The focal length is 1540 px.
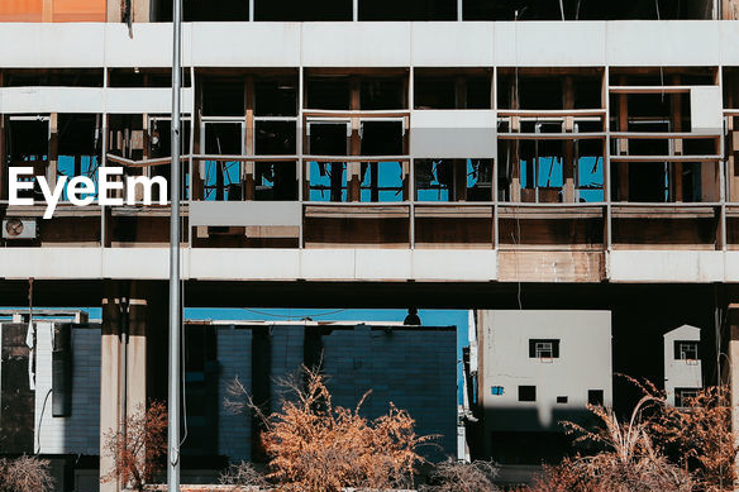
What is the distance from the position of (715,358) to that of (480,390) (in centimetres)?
3786

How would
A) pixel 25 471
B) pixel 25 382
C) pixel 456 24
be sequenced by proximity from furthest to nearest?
1. pixel 25 382
2. pixel 456 24
3. pixel 25 471

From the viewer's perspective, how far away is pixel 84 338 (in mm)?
70367

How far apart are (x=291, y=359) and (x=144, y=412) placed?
90.7 feet

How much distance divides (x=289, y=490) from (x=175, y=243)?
269 inches

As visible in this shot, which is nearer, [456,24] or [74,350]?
[456,24]

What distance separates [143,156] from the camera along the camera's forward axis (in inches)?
1656

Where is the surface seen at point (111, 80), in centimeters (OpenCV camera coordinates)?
(-721, -465, 4250)

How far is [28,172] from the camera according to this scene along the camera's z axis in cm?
4128

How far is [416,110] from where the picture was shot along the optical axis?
137 ft

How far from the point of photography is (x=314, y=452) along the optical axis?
109 ft

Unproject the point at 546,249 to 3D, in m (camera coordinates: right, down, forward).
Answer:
(4.79, 0.09, 42.71)

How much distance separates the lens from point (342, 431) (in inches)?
1327

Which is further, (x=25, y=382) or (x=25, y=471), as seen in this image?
(x=25, y=382)

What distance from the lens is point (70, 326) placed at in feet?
229

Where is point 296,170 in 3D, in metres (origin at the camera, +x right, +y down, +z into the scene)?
(-2.01, -2.10, 42.44)

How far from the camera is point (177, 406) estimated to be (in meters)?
29.4

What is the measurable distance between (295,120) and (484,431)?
4023 centimetres

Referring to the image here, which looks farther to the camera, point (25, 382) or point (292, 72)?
point (25, 382)

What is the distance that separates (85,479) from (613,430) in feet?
105

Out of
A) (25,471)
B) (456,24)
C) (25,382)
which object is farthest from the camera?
(25,382)

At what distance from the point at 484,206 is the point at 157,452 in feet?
36.8

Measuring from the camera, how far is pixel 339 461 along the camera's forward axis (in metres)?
32.9
